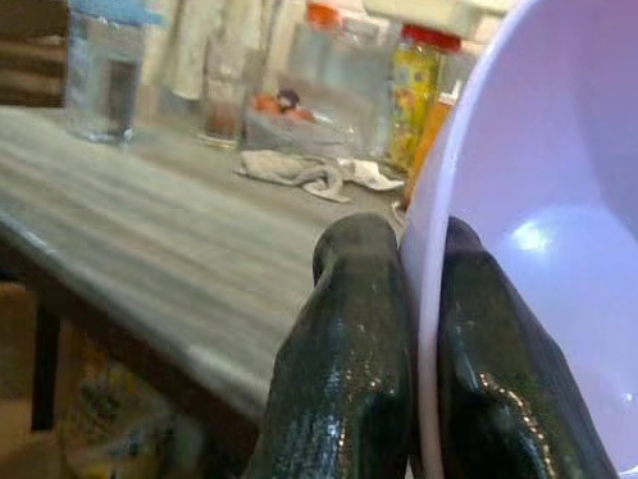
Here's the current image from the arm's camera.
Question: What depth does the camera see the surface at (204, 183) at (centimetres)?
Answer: I'd estimate 66.7 cm.

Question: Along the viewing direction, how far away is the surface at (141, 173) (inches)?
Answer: Close to 25.6 in.

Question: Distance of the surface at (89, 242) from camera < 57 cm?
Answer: yes

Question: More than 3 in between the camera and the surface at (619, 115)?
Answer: yes

